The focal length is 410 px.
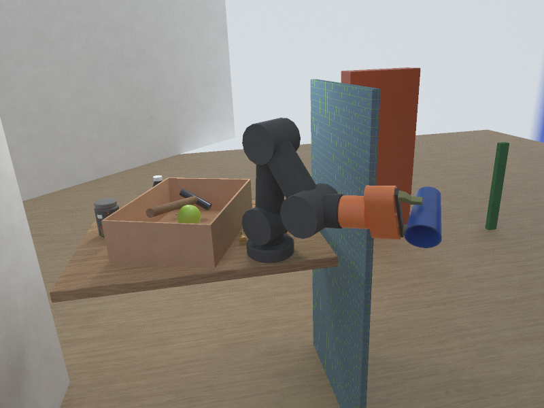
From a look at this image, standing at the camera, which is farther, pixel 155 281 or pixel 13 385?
pixel 13 385

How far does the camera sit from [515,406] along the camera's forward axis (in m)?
1.457

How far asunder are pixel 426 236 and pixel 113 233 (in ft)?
2.521

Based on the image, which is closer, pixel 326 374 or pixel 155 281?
pixel 155 281

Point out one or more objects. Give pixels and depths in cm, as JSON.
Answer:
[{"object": "cup", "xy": [426, 218], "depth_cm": 76.7}, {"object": "hammer", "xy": [179, 204], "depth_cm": 121.4}]

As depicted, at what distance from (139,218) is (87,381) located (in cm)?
86.6

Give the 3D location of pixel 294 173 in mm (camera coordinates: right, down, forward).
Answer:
(50, -68, 921)

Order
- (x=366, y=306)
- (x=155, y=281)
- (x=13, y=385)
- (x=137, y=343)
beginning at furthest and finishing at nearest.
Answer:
1. (x=137, y=343)
2. (x=13, y=385)
3. (x=366, y=306)
4. (x=155, y=281)

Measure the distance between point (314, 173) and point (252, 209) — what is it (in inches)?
20.87

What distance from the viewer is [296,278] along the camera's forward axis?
7.739 feet

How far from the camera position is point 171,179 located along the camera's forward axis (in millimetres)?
1428

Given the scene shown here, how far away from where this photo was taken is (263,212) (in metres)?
1.028

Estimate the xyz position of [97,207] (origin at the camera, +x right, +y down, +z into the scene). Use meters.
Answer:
(-0.522, 0.011, 1.227)

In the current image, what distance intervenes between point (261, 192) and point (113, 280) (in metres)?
0.425

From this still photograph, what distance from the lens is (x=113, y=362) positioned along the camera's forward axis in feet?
5.784

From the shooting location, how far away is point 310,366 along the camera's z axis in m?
1.685

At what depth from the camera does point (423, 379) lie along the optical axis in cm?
159.6

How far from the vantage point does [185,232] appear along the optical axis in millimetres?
1028
